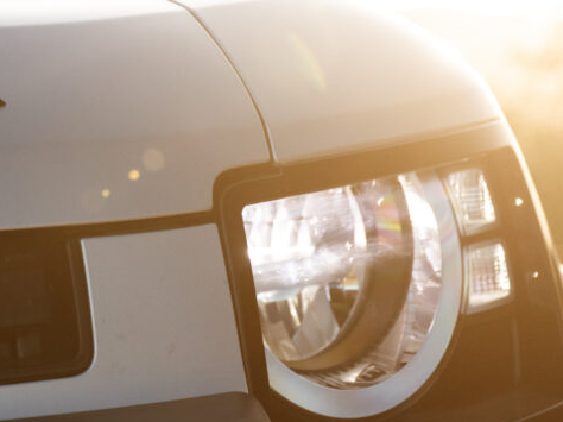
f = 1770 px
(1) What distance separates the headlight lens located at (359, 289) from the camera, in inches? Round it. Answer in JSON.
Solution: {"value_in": 47}
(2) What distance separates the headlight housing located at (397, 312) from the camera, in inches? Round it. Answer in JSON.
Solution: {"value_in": 47}
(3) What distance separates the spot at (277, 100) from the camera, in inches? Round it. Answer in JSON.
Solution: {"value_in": 46}
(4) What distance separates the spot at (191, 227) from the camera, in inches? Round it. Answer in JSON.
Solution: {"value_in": 45}
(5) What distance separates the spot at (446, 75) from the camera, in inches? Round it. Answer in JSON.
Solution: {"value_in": 48}
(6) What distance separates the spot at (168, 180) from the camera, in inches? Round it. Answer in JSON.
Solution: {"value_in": 45}
